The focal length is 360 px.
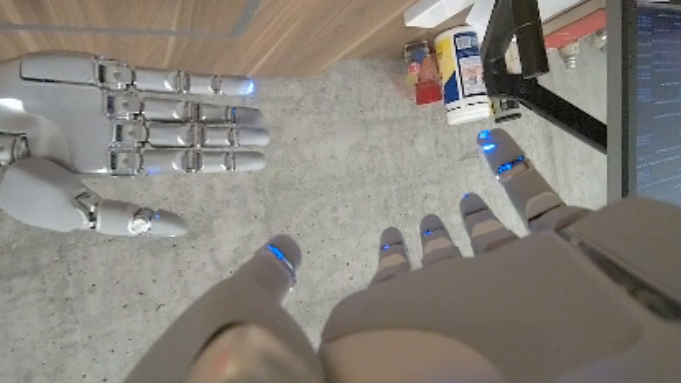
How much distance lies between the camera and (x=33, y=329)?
64.6 cm

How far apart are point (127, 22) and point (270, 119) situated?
386mm

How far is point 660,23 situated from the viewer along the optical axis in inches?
16.66

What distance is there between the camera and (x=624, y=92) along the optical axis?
0.405 meters

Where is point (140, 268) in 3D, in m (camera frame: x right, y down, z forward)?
(-0.373, 0.131, 0.721)

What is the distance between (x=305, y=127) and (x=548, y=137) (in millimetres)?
1013

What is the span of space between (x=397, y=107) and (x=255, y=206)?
485 mm

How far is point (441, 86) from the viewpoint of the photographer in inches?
37.37

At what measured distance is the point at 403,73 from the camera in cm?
106.0

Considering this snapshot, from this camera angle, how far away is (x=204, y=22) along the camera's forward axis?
52.5 cm

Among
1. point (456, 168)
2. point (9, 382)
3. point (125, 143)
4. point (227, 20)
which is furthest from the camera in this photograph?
point (456, 168)

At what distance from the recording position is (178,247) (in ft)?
2.470

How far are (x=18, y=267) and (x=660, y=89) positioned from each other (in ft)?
3.221

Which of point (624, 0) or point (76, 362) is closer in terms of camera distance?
point (624, 0)

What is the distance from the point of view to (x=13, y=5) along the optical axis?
42.3 centimetres

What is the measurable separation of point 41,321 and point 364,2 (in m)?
0.712

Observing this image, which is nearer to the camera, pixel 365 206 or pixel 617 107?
pixel 617 107

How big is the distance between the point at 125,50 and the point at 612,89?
69.1cm

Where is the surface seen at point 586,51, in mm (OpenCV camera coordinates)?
(980, -512, 1360)

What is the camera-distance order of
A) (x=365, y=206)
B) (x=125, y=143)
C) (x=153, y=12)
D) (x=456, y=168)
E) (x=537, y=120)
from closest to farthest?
(x=125, y=143) < (x=153, y=12) < (x=365, y=206) < (x=456, y=168) < (x=537, y=120)

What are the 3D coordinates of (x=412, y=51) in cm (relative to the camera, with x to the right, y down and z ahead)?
(18.7, -33.4, 91.2)

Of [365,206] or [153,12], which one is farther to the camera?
[365,206]

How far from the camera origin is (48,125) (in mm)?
305
